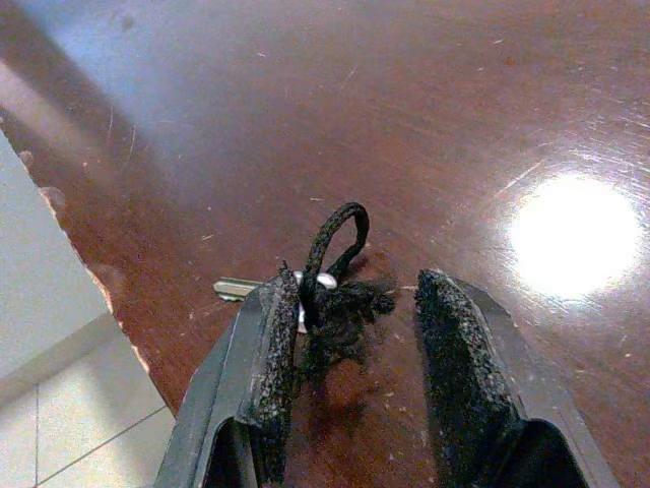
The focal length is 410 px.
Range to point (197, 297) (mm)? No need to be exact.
146 mm

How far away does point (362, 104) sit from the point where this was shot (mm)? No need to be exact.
179 mm

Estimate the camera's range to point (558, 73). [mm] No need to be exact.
152 mm

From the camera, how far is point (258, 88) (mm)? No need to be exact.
214 mm

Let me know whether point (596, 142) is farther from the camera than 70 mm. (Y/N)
Y

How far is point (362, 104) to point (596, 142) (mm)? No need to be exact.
90 mm

